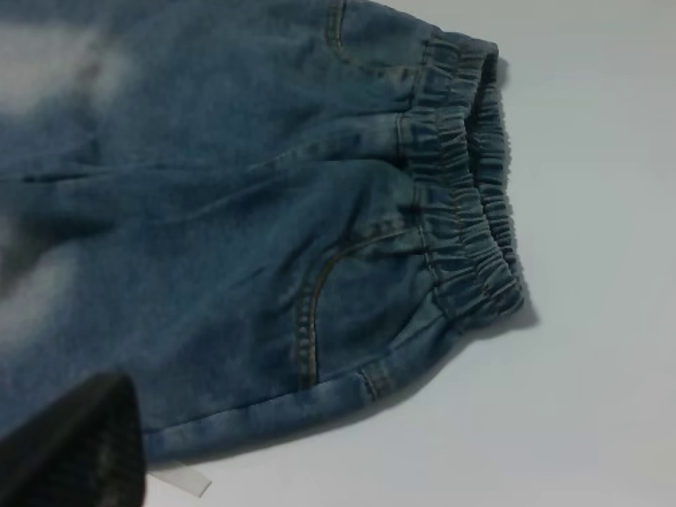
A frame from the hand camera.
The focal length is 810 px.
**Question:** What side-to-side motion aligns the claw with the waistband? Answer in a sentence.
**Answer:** The lateral shift required before the jaws line up with the waistband is 0.026 m right.

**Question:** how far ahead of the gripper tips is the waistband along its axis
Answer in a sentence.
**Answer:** Ignoring sideways offset, the waistband is ahead of the fingertips along the tool axis by 0.335 m.

